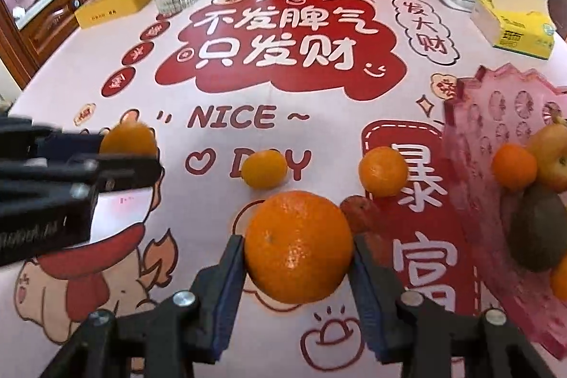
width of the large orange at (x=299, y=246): 4.0 centimeters
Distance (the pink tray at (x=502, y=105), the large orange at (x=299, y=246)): 25.3 centimeters
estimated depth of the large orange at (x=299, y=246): 9.6 centimeters
